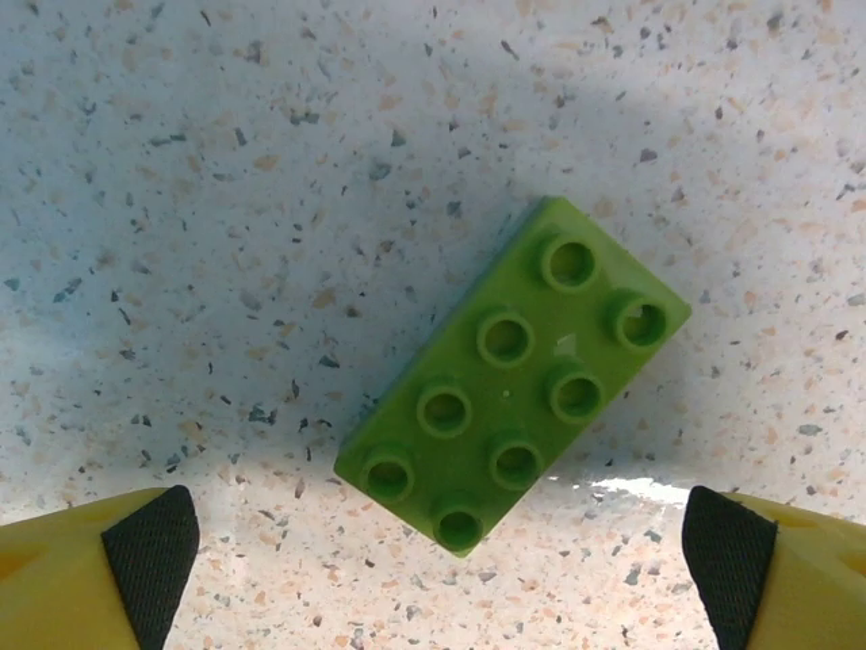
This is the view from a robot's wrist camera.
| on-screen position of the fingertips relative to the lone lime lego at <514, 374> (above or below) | below |
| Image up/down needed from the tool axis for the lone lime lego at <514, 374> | up |
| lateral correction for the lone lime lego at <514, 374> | right |
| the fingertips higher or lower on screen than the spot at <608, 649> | higher |
